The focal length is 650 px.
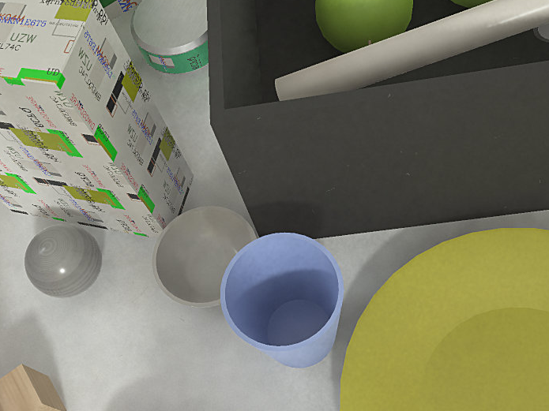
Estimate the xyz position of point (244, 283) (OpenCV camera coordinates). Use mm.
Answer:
(-19, 51, 423)

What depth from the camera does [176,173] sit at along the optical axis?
20.03 inches

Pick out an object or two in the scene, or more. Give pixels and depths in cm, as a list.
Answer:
- block (24, 403): 43.7 cm
- cup (284, 297): 47.3 cm
- can (173, 28): 57.6 cm
- ball (63, 260): 46.9 cm

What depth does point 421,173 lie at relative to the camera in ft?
1.386

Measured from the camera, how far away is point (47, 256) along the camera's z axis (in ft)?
1.535

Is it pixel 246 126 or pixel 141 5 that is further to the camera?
pixel 141 5

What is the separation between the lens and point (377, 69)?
0.428 meters

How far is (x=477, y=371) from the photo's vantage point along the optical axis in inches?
17.21

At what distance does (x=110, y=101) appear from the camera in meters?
0.396

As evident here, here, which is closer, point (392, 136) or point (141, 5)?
point (392, 136)

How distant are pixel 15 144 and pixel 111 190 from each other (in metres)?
0.069

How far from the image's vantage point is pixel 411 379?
43.9 centimetres

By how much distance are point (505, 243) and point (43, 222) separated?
0.367 meters

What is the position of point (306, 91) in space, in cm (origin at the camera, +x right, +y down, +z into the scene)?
(2.1, -7.6, 43.9)

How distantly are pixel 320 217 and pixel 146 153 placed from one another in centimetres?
13.1

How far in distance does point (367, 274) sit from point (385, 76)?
14.6 cm

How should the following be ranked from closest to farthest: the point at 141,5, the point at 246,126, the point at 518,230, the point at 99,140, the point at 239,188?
the point at 246,126
the point at 99,140
the point at 239,188
the point at 518,230
the point at 141,5

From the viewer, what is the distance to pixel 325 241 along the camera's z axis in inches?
19.71
